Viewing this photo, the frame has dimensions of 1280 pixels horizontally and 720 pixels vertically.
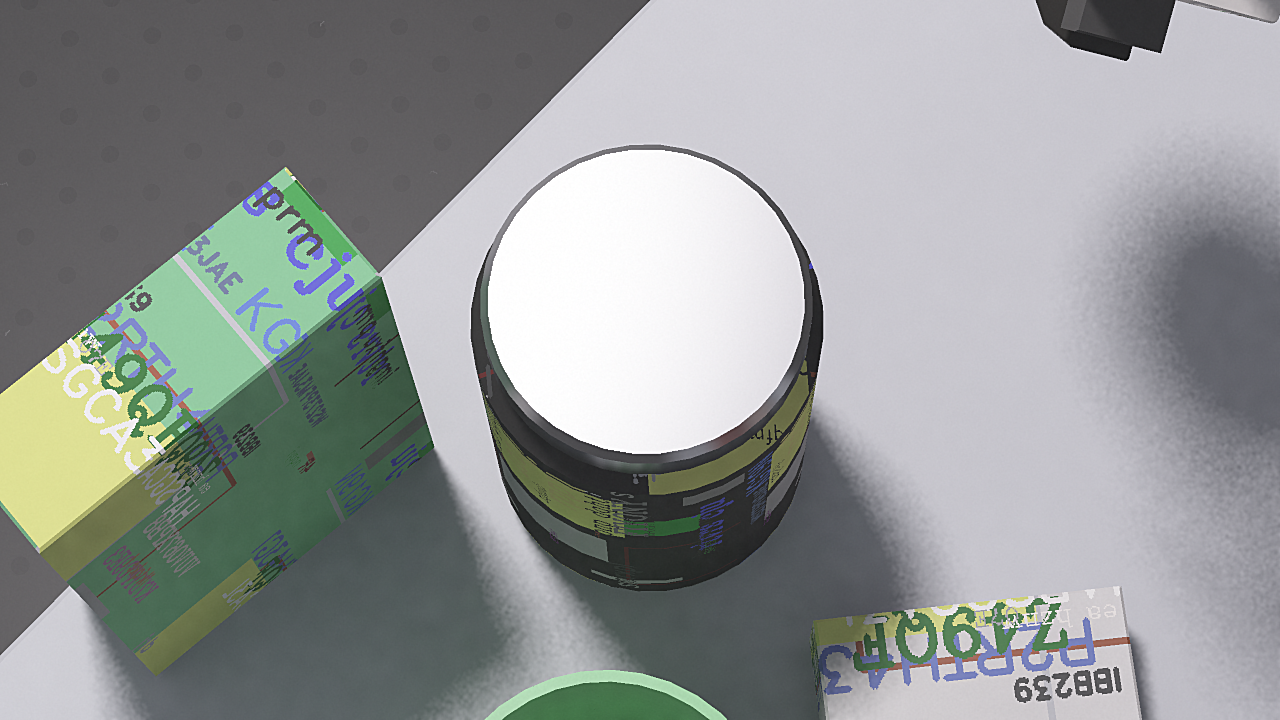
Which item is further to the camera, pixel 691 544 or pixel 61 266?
pixel 61 266

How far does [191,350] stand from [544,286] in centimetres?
8.6

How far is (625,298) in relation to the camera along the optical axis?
29.99 inches

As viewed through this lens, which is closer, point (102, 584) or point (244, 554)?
point (102, 584)

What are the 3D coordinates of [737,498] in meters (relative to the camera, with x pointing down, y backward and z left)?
(0.035, -0.802, -0.024)

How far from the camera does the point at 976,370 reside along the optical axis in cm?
90.9

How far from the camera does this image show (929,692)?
2.802 feet

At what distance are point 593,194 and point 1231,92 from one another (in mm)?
246

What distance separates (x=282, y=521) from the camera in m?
0.852

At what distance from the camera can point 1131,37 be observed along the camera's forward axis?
26.13 inches

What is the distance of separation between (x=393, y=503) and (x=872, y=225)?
0.158 m

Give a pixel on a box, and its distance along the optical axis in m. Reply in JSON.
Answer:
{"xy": [212, 423], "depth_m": 0.739}

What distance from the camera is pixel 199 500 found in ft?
2.564

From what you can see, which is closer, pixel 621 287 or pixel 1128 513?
pixel 621 287

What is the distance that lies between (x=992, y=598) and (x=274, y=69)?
2.927ft

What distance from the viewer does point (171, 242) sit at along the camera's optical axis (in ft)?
5.514

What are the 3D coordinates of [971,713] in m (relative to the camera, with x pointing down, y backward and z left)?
(0.094, -0.852, -0.088)

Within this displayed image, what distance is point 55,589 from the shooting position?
1633 mm
